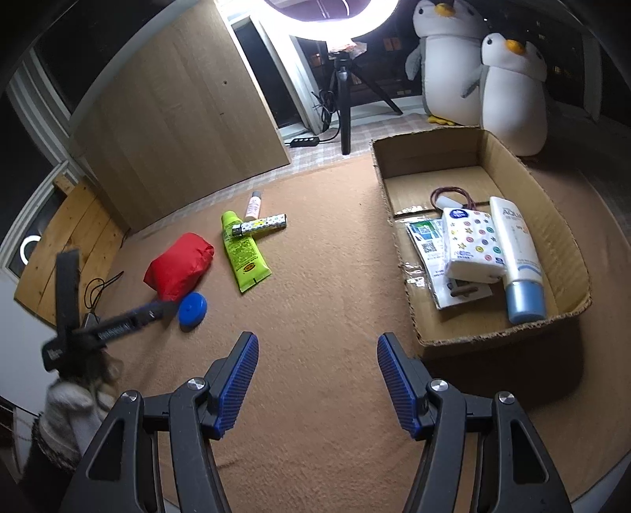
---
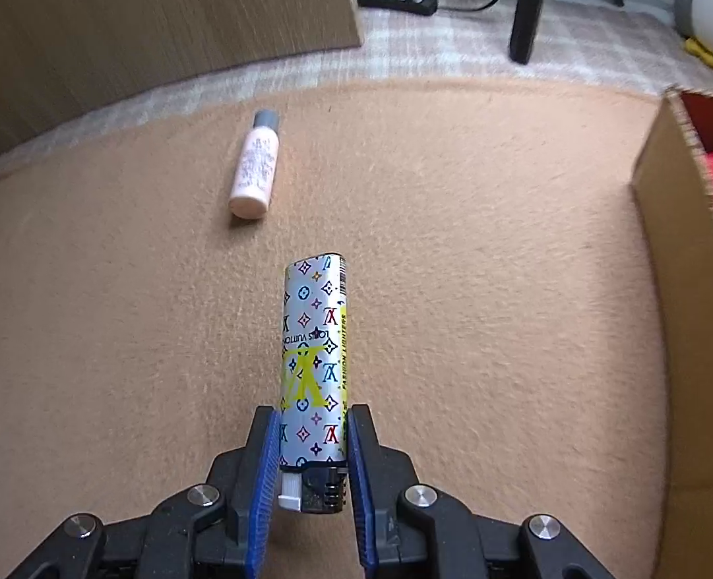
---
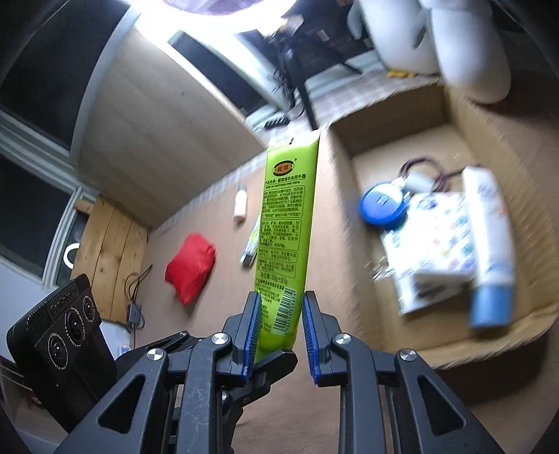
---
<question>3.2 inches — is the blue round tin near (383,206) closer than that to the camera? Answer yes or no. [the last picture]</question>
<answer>no</answer>
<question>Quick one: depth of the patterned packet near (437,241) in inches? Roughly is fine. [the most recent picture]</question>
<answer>approximately 5 inches</answer>
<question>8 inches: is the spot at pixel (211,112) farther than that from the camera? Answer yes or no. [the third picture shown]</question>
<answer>yes</answer>
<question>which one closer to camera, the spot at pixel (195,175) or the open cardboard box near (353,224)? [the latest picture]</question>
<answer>the open cardboard box near (353,224)</answer>
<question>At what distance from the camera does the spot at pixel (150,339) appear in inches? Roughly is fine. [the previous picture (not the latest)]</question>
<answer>approximately 7 inches</answer>
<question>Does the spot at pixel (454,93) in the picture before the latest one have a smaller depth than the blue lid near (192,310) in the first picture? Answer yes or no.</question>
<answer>yes</answer>
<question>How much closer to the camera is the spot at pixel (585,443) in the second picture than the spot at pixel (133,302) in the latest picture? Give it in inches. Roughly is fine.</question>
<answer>17 inches</answer>
